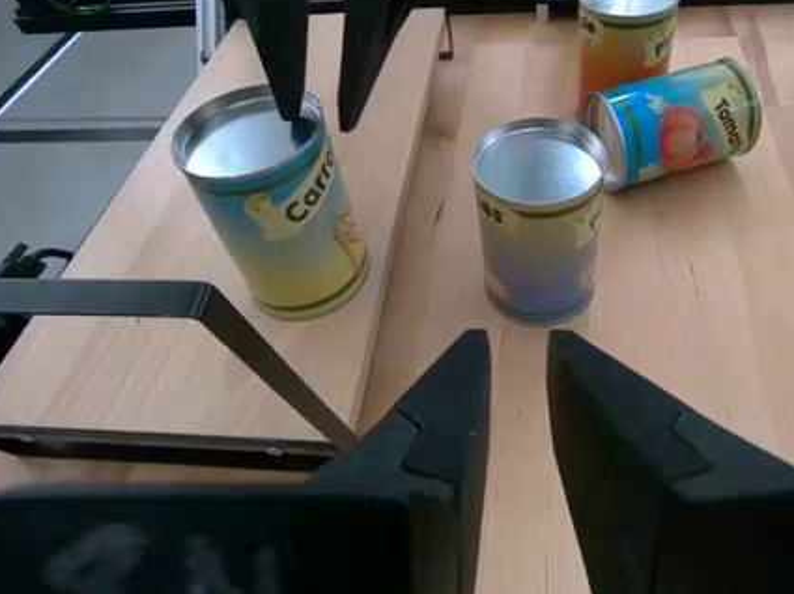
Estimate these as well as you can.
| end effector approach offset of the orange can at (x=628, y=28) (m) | 0.32 |
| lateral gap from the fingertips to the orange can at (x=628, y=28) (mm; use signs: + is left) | -93 |
